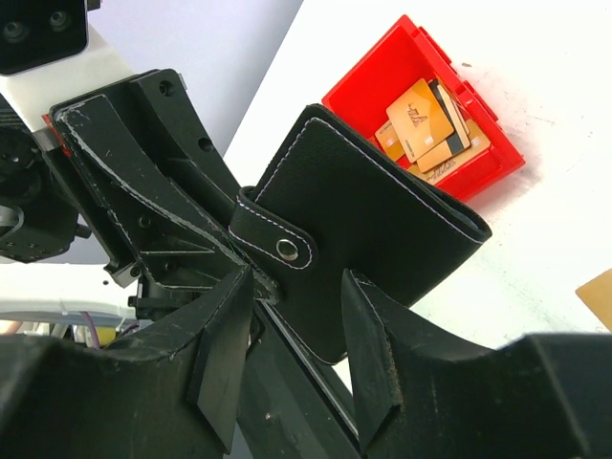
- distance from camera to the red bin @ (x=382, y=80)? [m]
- 0.404 m
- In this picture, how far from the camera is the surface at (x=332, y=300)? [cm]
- 15.5 cm
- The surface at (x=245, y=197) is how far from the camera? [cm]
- 14.8 cm
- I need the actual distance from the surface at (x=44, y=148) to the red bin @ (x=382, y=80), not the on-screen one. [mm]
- 335 mm
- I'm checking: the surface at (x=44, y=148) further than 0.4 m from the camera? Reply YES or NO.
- NO
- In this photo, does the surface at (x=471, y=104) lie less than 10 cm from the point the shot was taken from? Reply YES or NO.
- NO
